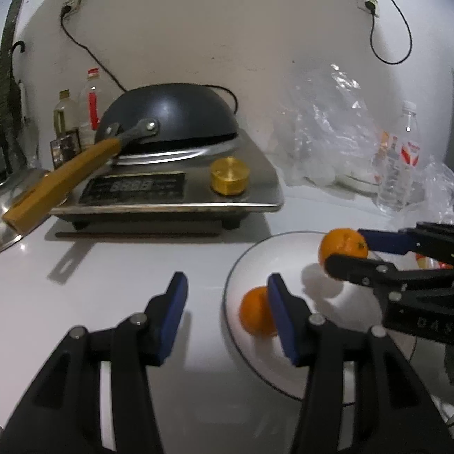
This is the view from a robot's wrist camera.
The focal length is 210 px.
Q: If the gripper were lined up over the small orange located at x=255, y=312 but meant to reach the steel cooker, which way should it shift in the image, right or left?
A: left
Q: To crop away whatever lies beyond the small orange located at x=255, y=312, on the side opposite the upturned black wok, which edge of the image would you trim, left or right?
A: right
